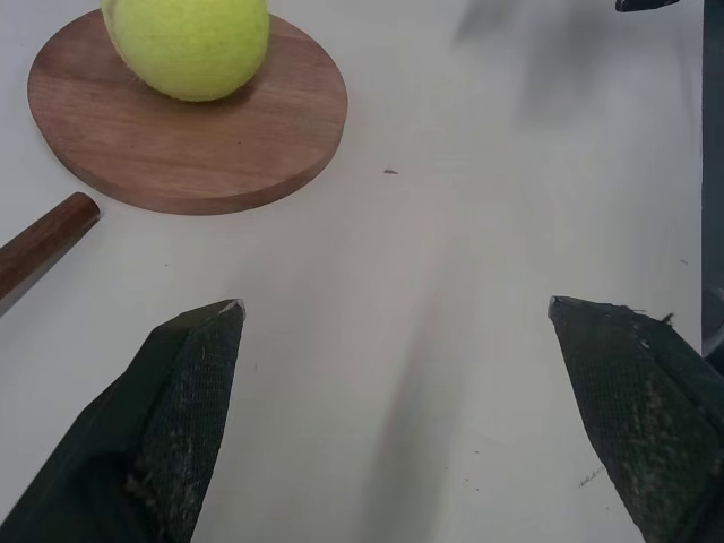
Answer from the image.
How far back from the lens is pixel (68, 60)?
~20 cm

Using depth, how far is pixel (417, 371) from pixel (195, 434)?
~11 cm

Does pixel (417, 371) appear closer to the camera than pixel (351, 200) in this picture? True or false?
true

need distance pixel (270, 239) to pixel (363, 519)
~11 cm

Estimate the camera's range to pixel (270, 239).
~19 cm

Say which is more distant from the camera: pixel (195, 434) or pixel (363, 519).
pixel (363, 519)

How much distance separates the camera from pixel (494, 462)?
~16 cm

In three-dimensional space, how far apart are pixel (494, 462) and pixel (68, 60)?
~25 cm

